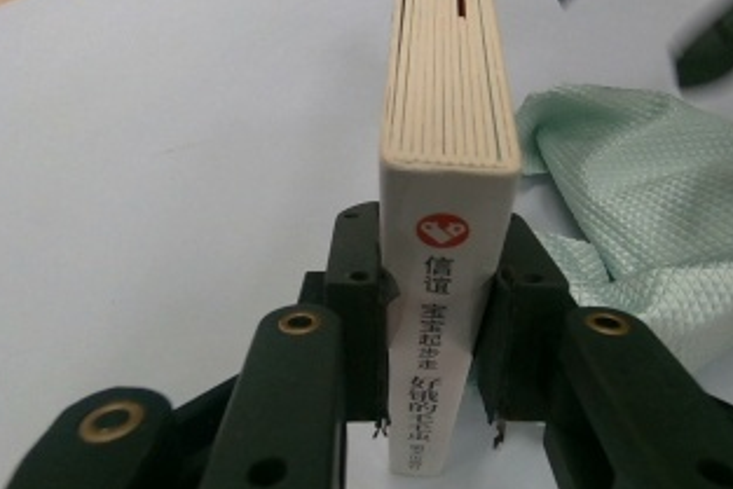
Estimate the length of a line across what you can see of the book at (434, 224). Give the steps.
Real size ≈ 1.8 cm
Edge pixels: (382, 224), (507, 224)
Size in the image = 507 - 382 = 125 px
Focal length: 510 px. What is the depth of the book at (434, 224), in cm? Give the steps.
Distance = focal length * real size / size in the image = 510 * 1.8 / 125 = 7.3 cm
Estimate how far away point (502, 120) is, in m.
0.074
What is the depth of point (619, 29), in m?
0.319
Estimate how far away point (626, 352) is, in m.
0.071
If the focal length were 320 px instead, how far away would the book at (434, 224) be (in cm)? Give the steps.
Distance = focal length * real size / size in the image = 320 * 1.8 / 125 = 4.6 cm
